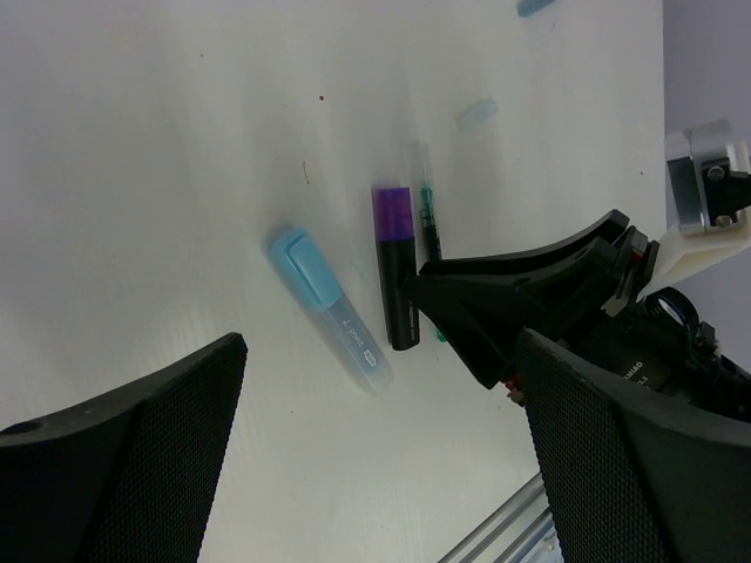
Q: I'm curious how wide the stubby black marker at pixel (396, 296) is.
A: Roughly 2.3 centimeters
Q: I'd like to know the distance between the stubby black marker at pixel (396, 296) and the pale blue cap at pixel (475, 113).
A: Roughly 16.5 centimeters
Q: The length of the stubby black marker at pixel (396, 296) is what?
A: Roughly 10.5 centimeters
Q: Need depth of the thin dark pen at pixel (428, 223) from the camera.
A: Roughly 32.1 centimeters
